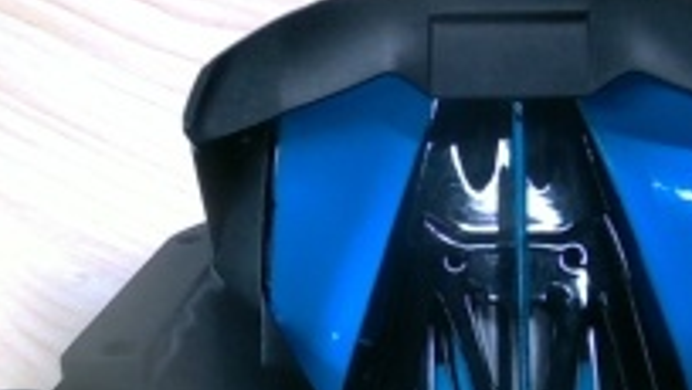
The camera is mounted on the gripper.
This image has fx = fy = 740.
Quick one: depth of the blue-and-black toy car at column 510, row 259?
7.7 centimetres.
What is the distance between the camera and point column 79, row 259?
20.4 centimetres.
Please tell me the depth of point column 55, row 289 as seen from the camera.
20.1 centimetres.
